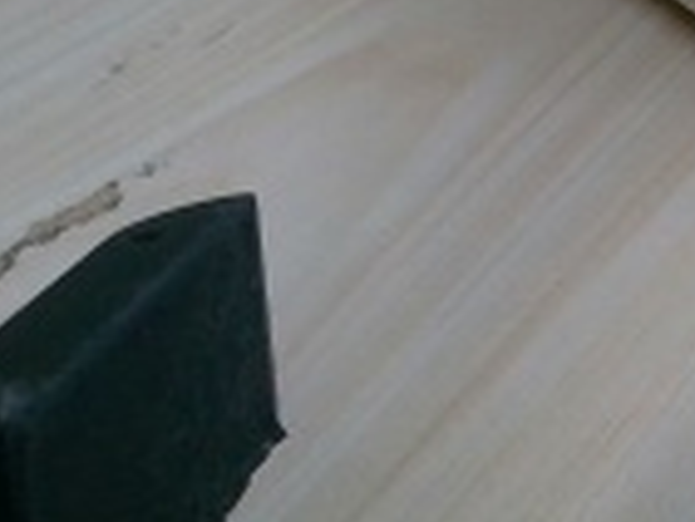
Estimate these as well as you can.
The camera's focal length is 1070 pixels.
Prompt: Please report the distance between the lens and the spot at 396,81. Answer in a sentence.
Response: I'd say 0.225 metres.

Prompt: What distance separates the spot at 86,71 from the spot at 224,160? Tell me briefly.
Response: Around 0.034 metres.

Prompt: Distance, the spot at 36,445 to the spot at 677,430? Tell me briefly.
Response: About 0.140 metres, straight-line.

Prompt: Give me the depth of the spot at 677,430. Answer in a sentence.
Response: That's 0.185 metres.

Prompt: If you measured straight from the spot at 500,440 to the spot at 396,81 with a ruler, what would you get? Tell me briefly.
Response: Looks like 0.080 metres.

